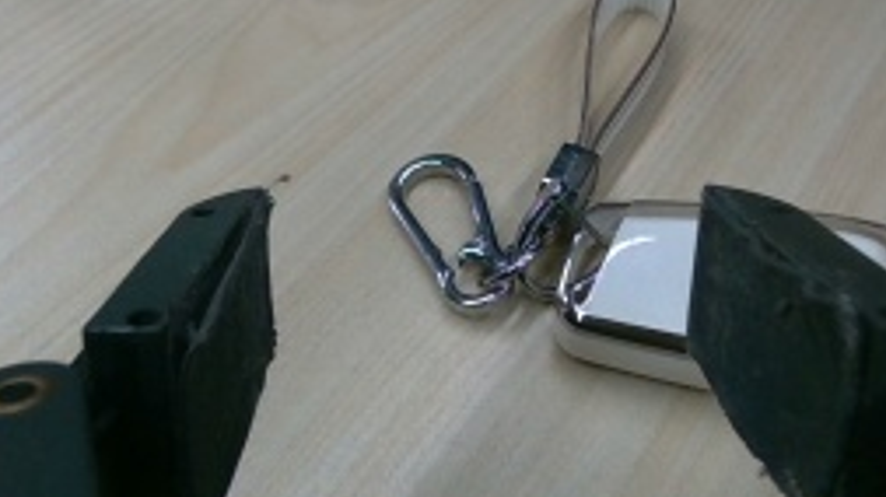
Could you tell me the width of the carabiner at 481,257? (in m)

0.018

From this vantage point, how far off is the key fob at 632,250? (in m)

0.158

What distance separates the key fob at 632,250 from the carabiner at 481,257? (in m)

0.032

